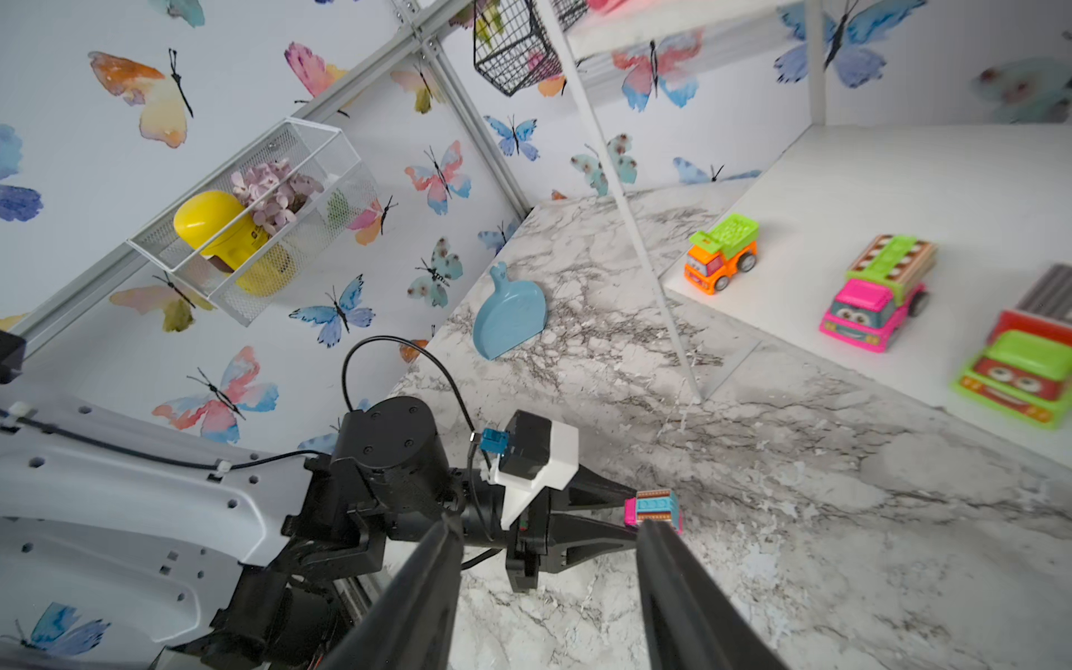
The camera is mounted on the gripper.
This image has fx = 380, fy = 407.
Does a 2 cm opening suffice to grasp the truck @ (x=884, y=294) across its width?
Answer: no
Depth reading at the blue dish @ (x=511, y=317)? Roughly is fine.
Answer: 66 cm
